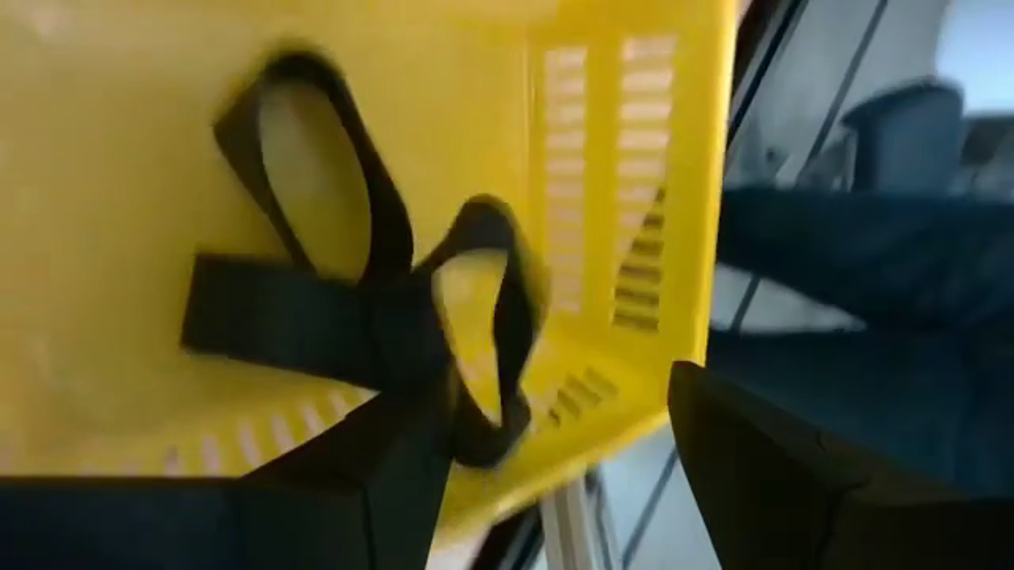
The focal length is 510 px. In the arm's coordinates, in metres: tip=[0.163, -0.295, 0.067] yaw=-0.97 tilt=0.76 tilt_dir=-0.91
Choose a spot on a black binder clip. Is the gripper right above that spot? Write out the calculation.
Black binder clip: pixel (373, 323)
Where the gripper would land: (512, 359)
Gap right in the picture ≈ -0.027 m
Gap up in the picture ≈ 0.011 m
Picture right, in the arm's axes = (cos(yaw), sin(yaw)) = (cos(-0.97), sin(-0.97)) = (0.565, -0.825)
Picture up, in the arm's axes = (-sin(yaw), cos(yaw)) = (0.825, 0.565)
Move = gap right × picture right + gap up × picture up = -0.027 × (0.565, -0.825) + 0.011 × (0.825, 0.565) = (-0.006, 0.028) m
New position = tip + move = (0.163, -0.295) + (-0.006, 0.028) = (0.157, -0.267) m
Length of the move = √((-0.006)² + 0.028²) = 0.029 m
Lined up (within 0.02 m)? 0.029 ≥ 0.02, so no
